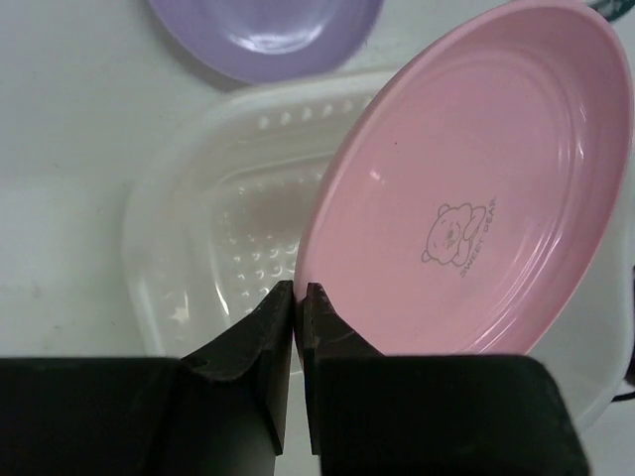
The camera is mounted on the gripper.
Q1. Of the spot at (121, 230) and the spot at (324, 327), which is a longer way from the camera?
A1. Between the spot at (121, 230) and the spot at (324, 327), the object deeper in the scene is the spot at (121, 230).

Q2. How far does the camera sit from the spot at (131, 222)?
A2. The spot at (131, 222) sits 32.3 centimeters from the camera.

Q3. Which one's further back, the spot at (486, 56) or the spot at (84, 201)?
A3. Comparing how far the spot at (486, 56) and the spot at (84, 201) are from the camera, the farther is the spot at (84, 201).

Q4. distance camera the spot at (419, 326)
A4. The spot at (419, 326) is at a depth of 20.0 centimeters.

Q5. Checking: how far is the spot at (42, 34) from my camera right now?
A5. The z-distance from the camera to the spot at (42, 34) is 28.2 centimeters.

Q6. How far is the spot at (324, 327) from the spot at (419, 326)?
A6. The 3D distance between the spot at (324, 327) and the spot at (419, 326) comes to 11.9 centimeters.

